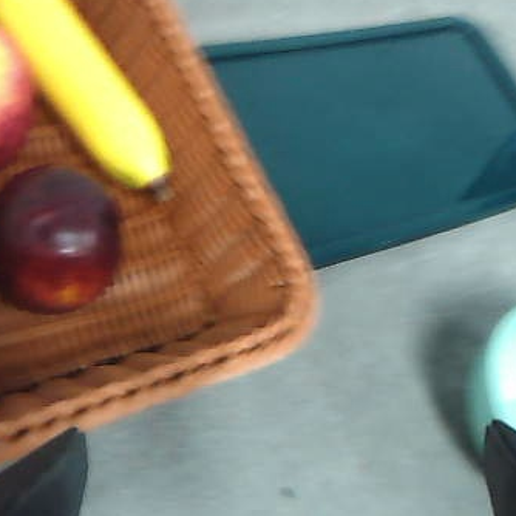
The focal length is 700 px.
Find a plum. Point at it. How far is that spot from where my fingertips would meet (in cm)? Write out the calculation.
Where the fingertips would meet: at (293, 444), depth ≈ 12.3 cm
Plum: at (56, 235), depth ≈ 29.2 cm
Forward = object depth − fingertip depth = 29.2 − 12.3 = 16.9 cm
Right of the fingertips ≈ -9.7 cm
Down from the fingertips ≈ -4.6 cm
Distance = √(forward² + right² + down²) = √(16.9² + (-9.7)² + (-4.6)²) = 20.0 cm
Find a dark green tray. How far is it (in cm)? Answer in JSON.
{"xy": [385, 136], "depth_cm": 47.2}
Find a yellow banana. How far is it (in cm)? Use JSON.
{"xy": [47, 34], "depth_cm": 35.0}
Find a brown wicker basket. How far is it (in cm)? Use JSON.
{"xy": [247, 323], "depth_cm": 32.9}
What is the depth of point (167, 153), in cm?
37.4
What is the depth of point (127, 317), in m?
0.349
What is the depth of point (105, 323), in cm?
34.4
